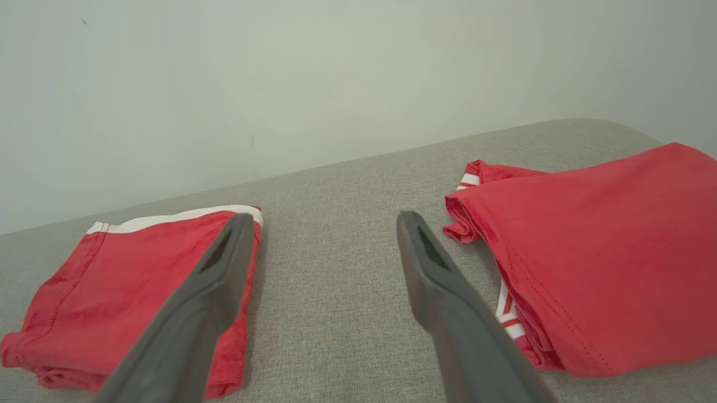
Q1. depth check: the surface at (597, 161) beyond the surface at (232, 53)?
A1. no

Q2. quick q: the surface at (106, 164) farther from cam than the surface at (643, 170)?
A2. yes

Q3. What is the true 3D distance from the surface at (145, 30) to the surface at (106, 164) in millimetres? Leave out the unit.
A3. 259

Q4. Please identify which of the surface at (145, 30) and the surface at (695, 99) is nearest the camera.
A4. surface at (145, 30)

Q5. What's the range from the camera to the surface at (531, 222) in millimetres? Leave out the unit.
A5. 235

